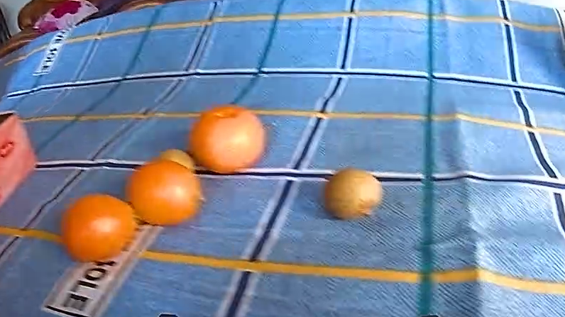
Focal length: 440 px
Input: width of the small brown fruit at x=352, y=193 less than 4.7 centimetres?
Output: Yes.
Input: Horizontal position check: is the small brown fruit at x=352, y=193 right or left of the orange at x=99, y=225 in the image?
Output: Right.
